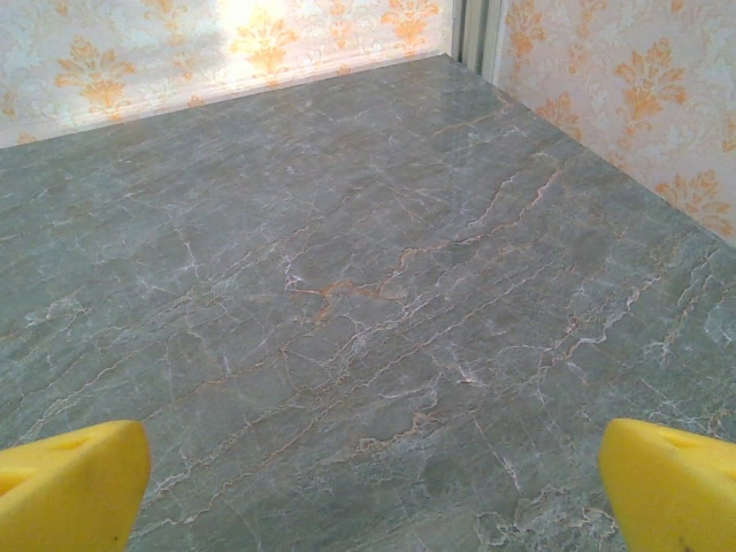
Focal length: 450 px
The point at (x=271, y=330) sits 21 cm from the camera.
The point at (x=298, y=91) lies at a distance from the point at (x=152, y=150) of about 14 cm.
For the point at (x=298, y=91) versus the point at (x=298, y=243), closer to the camera is the point at (x=298, y=243).
From the viewpoint of this photo, the point at (x=152, y=150) is 34 cm away.
As far as I can tell, the point at (x=464, y=122) is 35 cm from the camera.
The range from the camera to the point at (x=104, y=246) is 27 cm.
